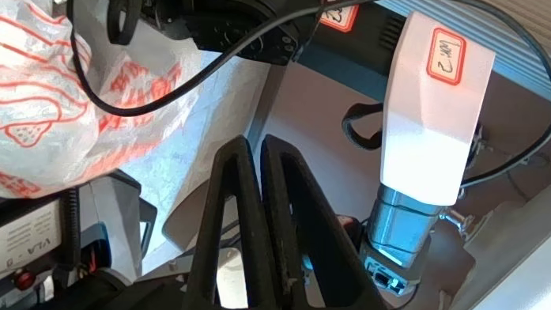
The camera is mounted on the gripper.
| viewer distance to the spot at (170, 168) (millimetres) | 1289 |
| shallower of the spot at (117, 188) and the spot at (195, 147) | spot at (117, 188) |
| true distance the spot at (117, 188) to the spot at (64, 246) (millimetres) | 104 |
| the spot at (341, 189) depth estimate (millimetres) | 1526 |
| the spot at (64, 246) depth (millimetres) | 617 |
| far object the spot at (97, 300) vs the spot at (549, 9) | spot at (549, 9) |
